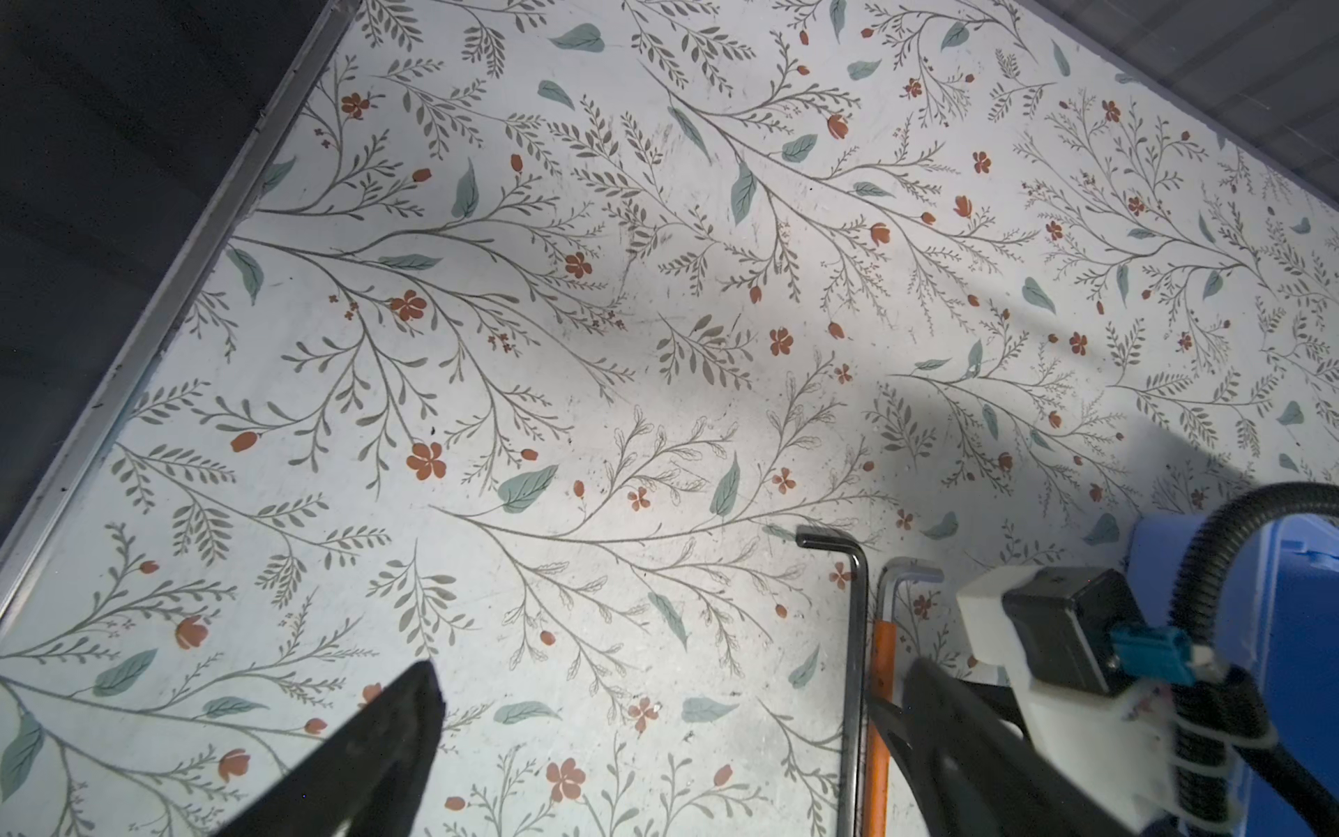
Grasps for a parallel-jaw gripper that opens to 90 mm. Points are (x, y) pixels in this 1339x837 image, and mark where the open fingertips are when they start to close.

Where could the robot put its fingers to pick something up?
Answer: [[824, 573], [837, 515]]

